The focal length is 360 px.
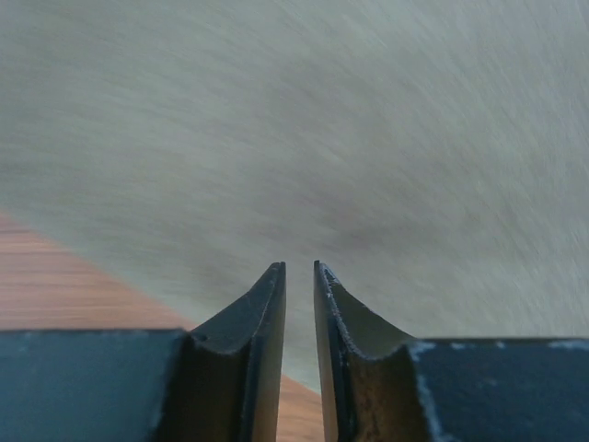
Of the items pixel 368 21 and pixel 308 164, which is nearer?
pixel 368 21

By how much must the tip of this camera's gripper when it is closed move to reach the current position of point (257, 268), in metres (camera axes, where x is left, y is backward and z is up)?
(0.022, -0.044, -0.004)

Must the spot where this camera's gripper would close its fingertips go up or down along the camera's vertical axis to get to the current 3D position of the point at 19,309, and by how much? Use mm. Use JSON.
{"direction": "down", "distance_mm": 36}

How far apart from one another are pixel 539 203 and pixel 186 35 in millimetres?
172

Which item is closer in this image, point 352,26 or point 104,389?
point 104,389

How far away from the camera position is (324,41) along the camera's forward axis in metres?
0.148

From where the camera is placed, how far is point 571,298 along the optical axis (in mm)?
175

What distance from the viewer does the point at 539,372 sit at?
1.24 inches

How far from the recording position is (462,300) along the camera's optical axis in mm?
183

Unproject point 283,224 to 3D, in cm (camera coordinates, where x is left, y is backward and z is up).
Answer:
(0.9, -18.2, 0.1)

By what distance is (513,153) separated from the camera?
15.4 cm

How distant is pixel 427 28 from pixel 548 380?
0.477 ft

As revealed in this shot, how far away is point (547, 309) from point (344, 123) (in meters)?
0.137

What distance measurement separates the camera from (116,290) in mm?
214

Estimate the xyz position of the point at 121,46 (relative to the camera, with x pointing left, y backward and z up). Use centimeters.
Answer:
(8.1, -16.0, 8.1)

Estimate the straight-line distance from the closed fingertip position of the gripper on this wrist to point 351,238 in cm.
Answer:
4.1

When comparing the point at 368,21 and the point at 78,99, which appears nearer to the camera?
the point at 368,21

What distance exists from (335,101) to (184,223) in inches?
3.86

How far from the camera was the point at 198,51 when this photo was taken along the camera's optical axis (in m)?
0.156

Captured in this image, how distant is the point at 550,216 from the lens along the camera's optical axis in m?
0.161

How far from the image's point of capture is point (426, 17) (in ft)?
0.457

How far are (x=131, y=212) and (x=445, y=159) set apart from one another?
159 millimetres

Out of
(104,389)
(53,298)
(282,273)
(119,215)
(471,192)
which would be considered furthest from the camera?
(53,298)

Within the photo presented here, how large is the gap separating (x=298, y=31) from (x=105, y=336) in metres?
0.146

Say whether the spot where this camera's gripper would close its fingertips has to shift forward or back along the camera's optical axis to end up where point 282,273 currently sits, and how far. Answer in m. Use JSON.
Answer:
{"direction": "back", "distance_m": 0.020}

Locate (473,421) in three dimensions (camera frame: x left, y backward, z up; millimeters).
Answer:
(-14, -29, -16)

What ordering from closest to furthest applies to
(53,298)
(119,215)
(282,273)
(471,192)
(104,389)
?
(104,389)
(282,273)
(471,192)
(119,215)
(53,298)
